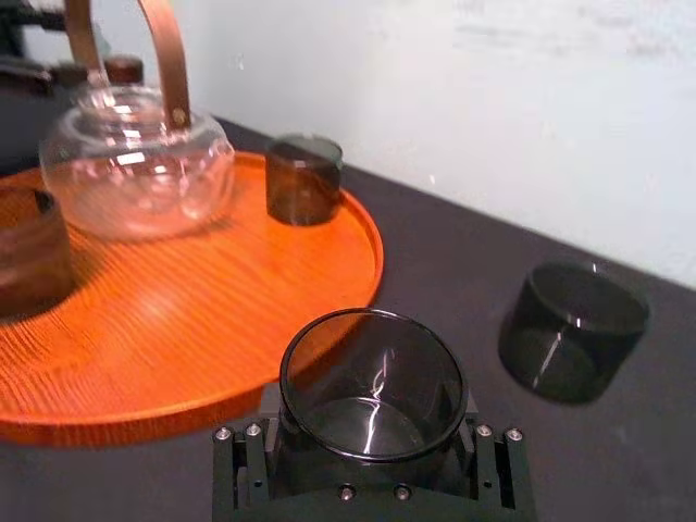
**how about point (x=437, y=297), is it farther than 5 inches from the camera
True or false?**
true

**Distance of point (x=427, y=104) from the lens (inches)?**
That's 17.3 inches.

**How far is point (x=397, y=272) from where the picture was taken (inches)?**
Close to 13.3 inches.

**Report the depth value at point (x=519, y=334). Use inches.**
It's roughly 9.9 inches from the lens.

**Looking at this photo, what's the depth of point (x=169, y=309) (inches)?**
Roughly 10.7 inches from the viewpoint.

**Find the distance between point (x=16, y=138) and the camera. Use inches.**
18.7 inches, roughly.

**Estimate, in the real 3D scene, the distance from point (x=437, y=297) to point (x=169, y=309). Use inches.**
It comes to 7.3 inches.

